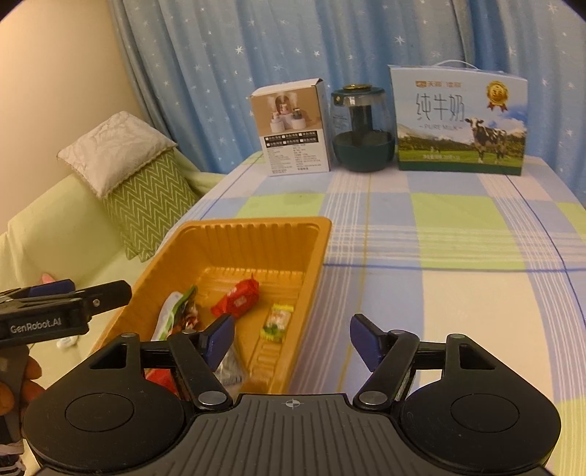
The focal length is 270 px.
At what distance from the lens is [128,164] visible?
942 mm

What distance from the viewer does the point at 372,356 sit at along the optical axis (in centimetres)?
9.8

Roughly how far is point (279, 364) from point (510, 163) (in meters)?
0.548

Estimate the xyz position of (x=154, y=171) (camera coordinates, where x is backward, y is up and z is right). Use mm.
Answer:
(-1043, 356, -597)

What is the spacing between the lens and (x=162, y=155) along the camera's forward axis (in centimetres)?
107.8

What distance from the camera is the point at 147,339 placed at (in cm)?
27.9

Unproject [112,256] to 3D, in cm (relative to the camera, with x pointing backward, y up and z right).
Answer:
(-110.5, -1.3, -85.2)

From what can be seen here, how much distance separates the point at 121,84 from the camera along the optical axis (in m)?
1.100

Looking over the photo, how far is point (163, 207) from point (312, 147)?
0.814 meters

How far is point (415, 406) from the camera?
5.1cm

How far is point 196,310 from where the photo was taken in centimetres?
32.0

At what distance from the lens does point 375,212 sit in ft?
1.320

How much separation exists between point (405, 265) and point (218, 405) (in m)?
0.301

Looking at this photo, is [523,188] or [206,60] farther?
[206,60]

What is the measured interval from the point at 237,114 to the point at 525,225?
1.086 meters

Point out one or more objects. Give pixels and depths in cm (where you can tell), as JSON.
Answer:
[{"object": "red wrapped snack", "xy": [238, 297], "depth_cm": 29.7}, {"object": "orange plastic tray", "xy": [314, 249], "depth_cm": 27.3}, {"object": "dark green glass jar", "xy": [362, 128]}, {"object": "yellow-green candy", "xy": [277, 322], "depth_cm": 27.8}, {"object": "milk carton case", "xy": [459, 121], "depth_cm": 38.7}, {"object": "white product box", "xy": [295, 132], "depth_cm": 50.3}]

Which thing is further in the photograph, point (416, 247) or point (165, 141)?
point (165, 141)

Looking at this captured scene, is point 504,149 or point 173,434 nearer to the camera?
point 173,434
